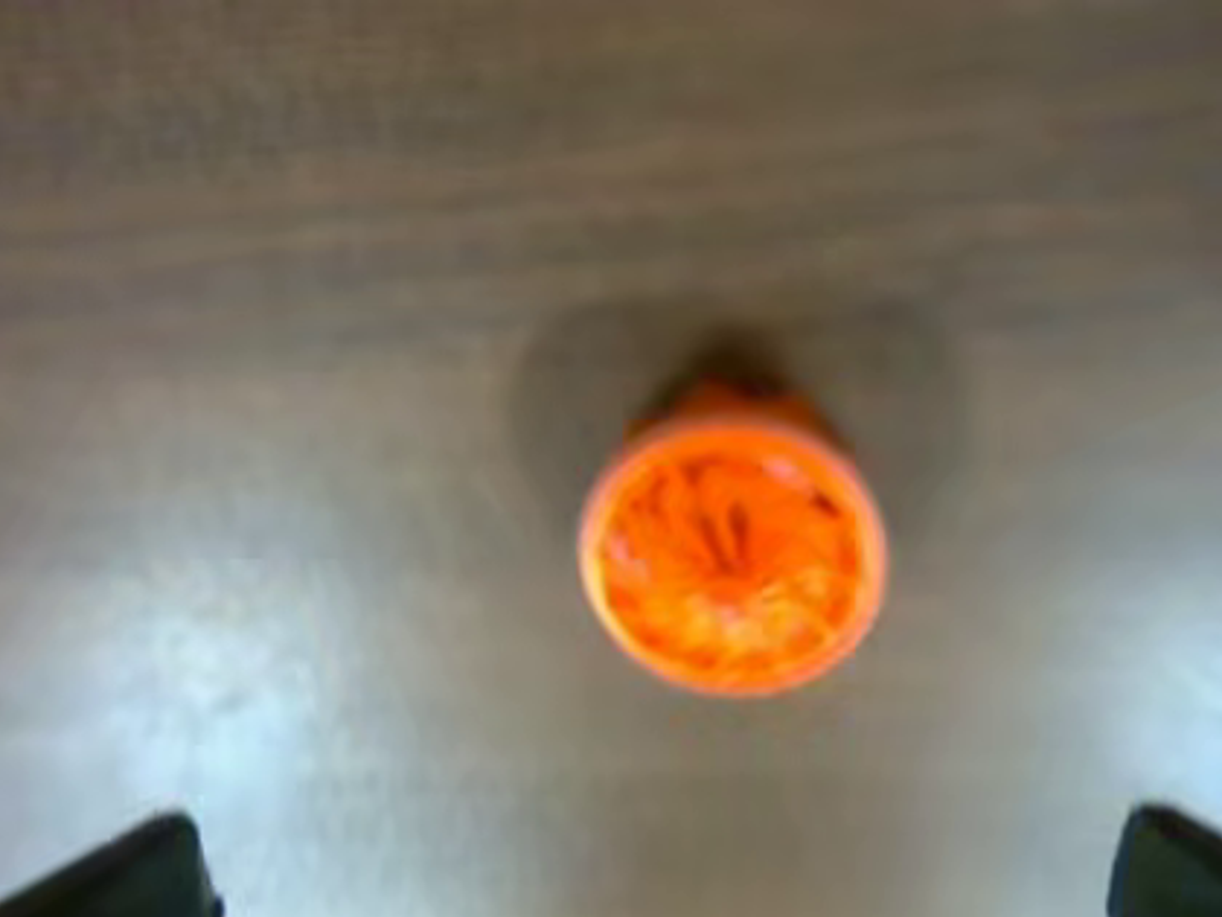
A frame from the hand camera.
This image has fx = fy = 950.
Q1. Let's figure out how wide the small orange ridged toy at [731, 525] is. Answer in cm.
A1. 5.2 cm

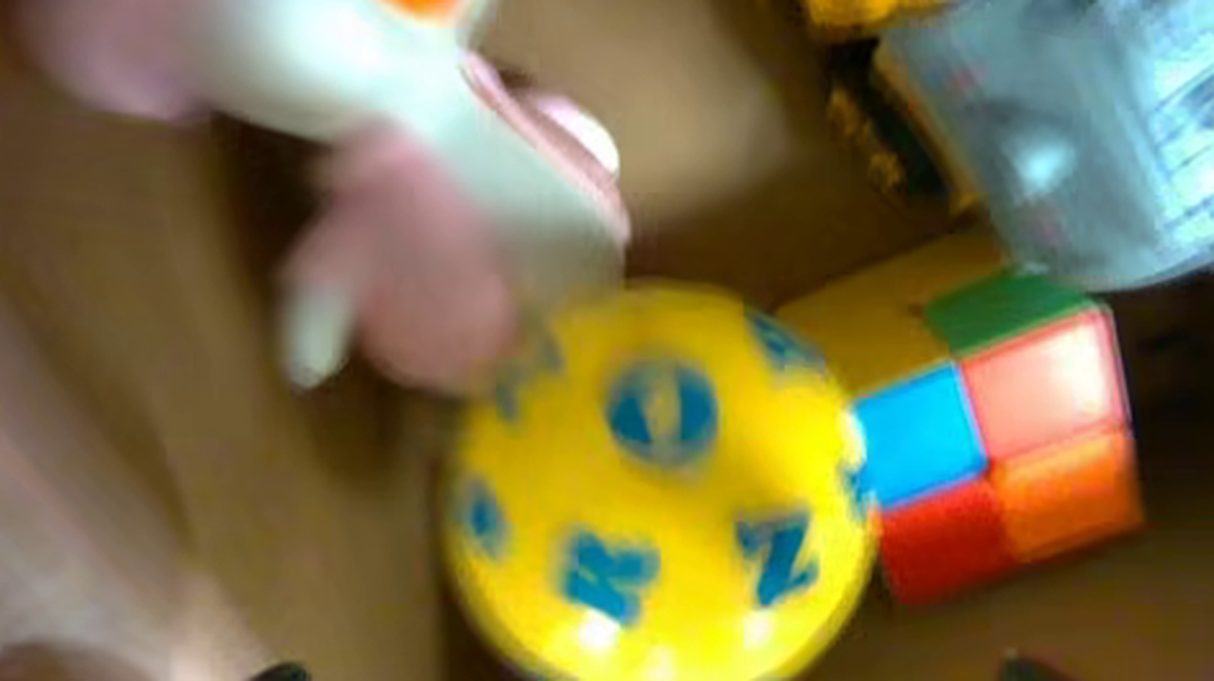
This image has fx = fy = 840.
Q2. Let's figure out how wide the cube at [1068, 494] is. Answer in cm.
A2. 2.5 cm

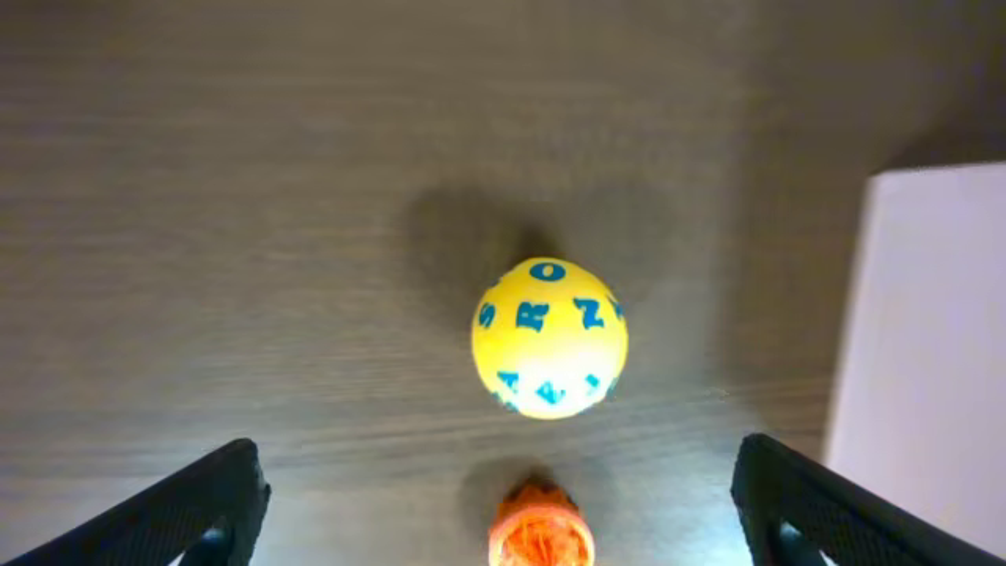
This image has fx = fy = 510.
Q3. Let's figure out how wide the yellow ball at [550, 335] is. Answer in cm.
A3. 6.2 cm

